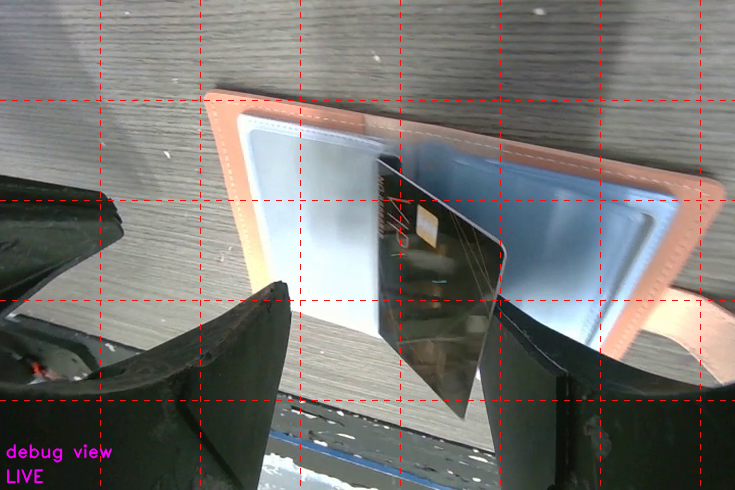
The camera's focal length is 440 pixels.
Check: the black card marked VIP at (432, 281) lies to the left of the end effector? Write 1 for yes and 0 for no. 0
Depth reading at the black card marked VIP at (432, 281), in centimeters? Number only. 13.8
